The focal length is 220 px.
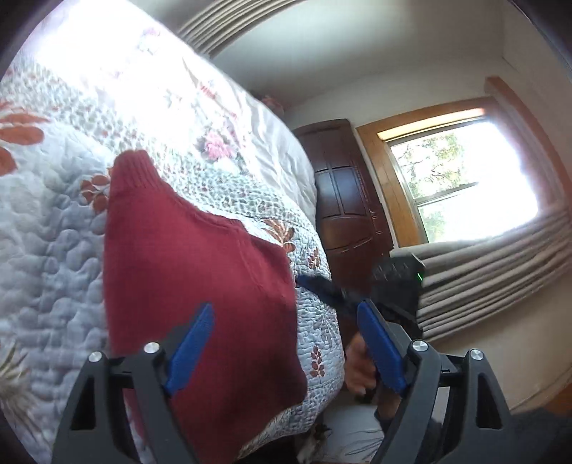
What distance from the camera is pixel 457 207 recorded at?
1.092 m

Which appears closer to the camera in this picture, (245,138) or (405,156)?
(245,138)

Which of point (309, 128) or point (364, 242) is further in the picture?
point (309, 128)

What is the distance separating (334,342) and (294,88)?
1949 millimetres

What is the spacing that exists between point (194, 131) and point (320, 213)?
838mm

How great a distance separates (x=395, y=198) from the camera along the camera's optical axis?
3.946 ft

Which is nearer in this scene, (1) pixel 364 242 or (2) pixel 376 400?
(2) pixel 376 400

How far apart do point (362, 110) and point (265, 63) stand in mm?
856

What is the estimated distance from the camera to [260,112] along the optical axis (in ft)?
3.185

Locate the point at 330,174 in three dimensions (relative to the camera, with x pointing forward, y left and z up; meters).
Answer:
(1.306, -0.280, 0.431)

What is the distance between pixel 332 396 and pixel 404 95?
198.3cm

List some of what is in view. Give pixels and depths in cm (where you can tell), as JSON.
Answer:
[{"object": "dark red knitted sweater", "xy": [186, 271]}, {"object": "dark wooden wardrobe", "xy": [347, 200], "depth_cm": 123.8}, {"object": "bright window", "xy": [461, 171]}, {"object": "flowered quilt", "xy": [50, 250]}]

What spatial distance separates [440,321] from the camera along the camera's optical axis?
83.8 centimetres

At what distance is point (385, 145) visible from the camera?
1319 millimetres

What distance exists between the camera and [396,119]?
4.188 feet

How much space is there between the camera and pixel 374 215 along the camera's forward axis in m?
1.188

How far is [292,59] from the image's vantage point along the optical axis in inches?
50.63

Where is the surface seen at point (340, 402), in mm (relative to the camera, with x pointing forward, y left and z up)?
(1080, -344, -1005)
